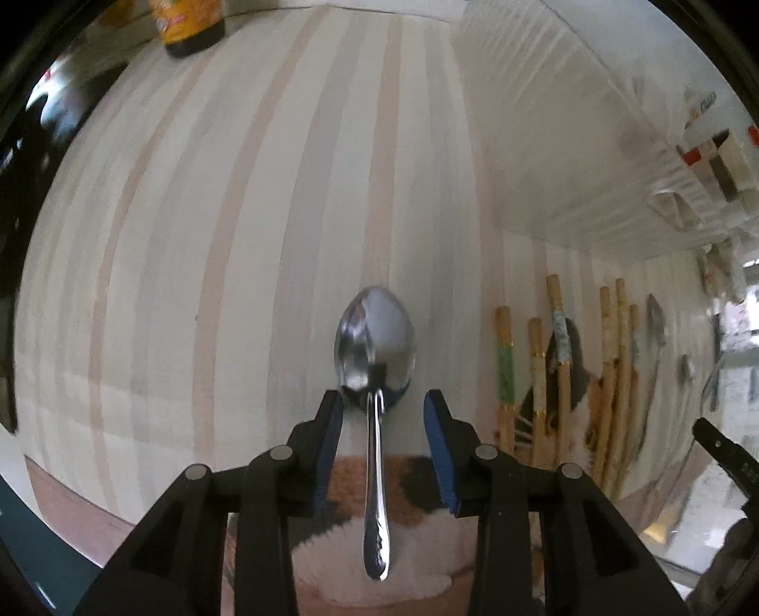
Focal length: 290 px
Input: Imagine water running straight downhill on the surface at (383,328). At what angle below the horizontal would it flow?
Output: 11°.
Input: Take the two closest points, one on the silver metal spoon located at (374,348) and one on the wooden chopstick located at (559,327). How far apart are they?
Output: 9 cm.
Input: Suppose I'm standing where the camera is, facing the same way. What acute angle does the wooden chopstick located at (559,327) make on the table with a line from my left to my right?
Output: 87°.
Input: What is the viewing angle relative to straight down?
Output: 13°.
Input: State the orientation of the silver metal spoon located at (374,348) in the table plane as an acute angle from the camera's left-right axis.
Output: 90°.
